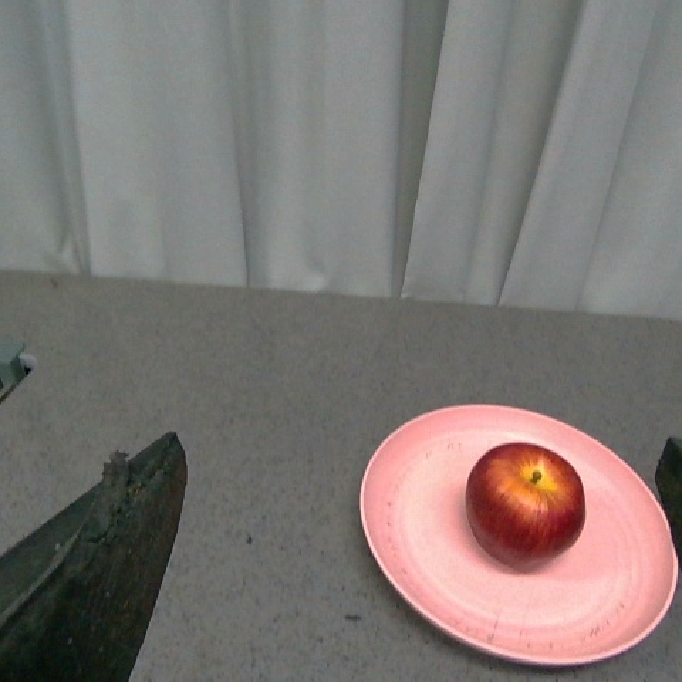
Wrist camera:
Describe the apple's position with the gripper's fingertips as the reference point: three values x, y, z in inches, camera axes x right, y up, z backward.
(3.7, -2.9, -10.5)
